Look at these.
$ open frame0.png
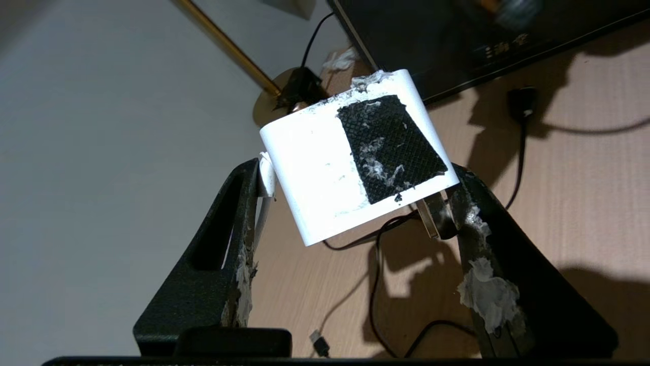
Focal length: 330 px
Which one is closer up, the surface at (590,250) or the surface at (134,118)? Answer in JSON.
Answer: {"estimate": "surface at (590,250)"}
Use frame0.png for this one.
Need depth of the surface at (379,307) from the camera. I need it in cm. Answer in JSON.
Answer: {"estimate_cm": 37.5}
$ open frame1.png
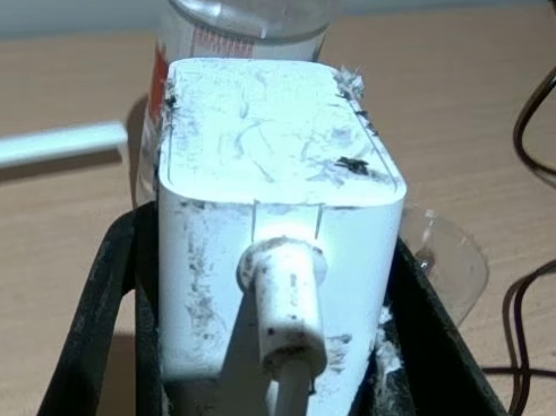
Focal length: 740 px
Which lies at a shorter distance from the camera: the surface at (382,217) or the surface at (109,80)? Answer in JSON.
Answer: {"estimate": "surface at (382,217)"}
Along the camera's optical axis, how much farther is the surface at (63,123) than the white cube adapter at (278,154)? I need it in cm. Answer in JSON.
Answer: {"estimate_cm": 27.7}
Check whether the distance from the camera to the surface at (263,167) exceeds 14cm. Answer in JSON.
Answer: {"estimate": false}
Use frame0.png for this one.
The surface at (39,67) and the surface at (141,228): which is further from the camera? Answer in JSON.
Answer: {"estimate": "surface at (141,228)"}
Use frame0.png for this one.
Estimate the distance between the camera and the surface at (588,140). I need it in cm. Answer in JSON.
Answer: {"estimate_cm": 33.7}
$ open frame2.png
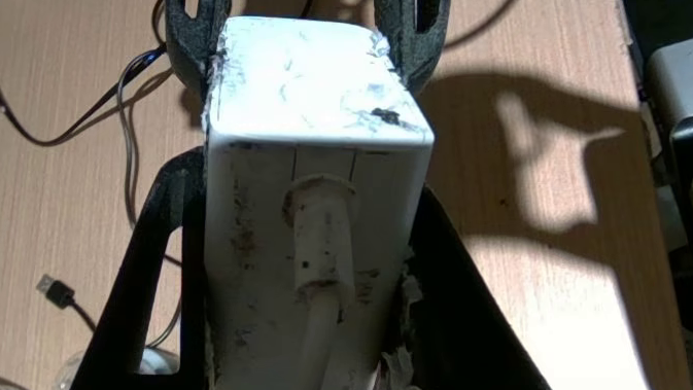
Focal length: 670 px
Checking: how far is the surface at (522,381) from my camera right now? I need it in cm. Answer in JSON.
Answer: {"estimate_cm": 8.2}
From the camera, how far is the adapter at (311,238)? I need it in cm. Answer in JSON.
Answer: {"estimate_cm": 8.3}
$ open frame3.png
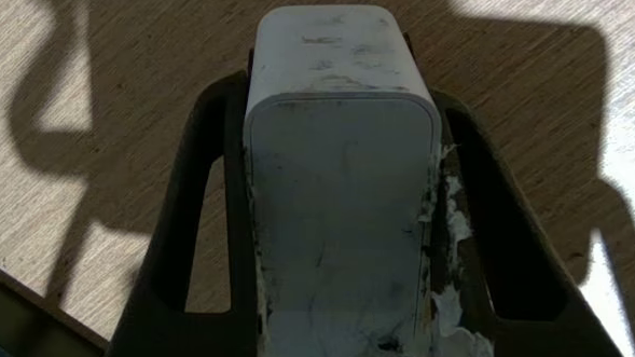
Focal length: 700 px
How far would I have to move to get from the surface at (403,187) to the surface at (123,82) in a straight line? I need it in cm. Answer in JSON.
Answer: {"estimate_cm": 8.2}
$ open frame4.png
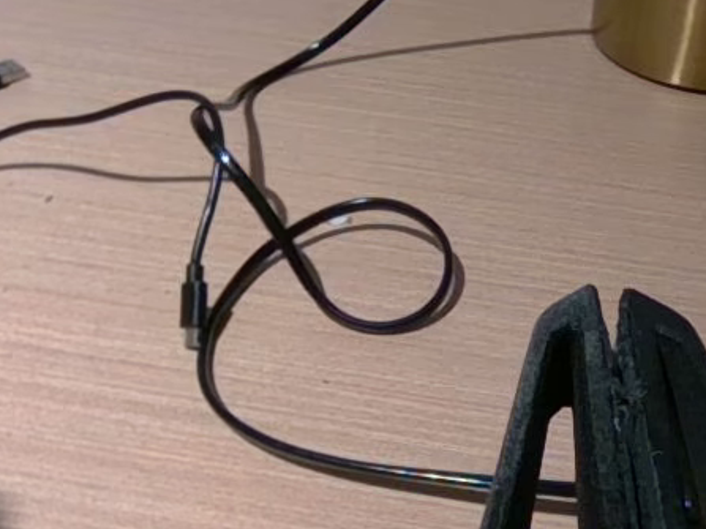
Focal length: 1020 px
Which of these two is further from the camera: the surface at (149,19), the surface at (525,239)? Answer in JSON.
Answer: {"estimate": "surface at (149,19)"}
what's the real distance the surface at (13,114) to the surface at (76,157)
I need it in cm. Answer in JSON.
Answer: {"estimate_cm": 4.9}
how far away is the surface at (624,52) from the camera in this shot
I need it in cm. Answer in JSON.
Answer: {"estimate_cm": 51.1}
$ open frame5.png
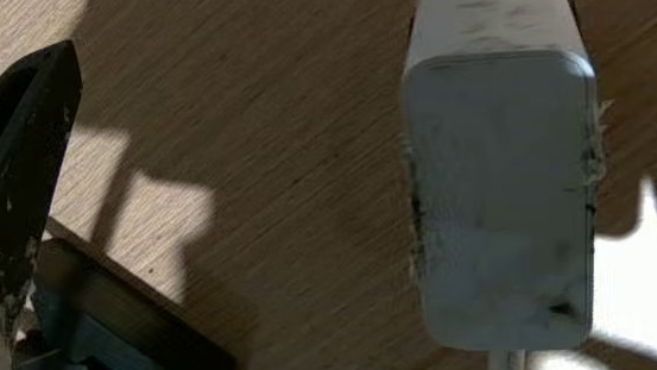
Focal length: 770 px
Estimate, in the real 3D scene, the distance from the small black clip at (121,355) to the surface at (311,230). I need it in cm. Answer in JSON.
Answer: {"estimate_cm": 5.0}
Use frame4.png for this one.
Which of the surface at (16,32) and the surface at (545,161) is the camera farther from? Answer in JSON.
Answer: {"estimate": "surface at (16,32)"}
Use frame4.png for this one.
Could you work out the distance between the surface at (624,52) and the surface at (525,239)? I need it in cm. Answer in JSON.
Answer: {"estimate_cm": 16.2}
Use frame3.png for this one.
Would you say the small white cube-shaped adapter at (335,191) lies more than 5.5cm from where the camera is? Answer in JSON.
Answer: {"estimate": true}
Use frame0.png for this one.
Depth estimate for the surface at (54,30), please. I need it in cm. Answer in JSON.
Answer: {"estimate_cm": 37.2}
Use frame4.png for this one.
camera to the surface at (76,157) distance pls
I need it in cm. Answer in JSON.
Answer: {"estimate_cm": 45.7}
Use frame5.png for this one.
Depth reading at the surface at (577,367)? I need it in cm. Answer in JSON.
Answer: {"estimate_cm": 17.5}
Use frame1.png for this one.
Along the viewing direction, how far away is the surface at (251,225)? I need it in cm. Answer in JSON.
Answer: {"estimate_cm": 8.8}
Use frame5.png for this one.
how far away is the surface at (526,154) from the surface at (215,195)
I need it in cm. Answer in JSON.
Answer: {"estimate_cm": 8.8}
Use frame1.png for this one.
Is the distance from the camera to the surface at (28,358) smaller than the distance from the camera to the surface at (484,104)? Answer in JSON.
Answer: {"estimate": true}
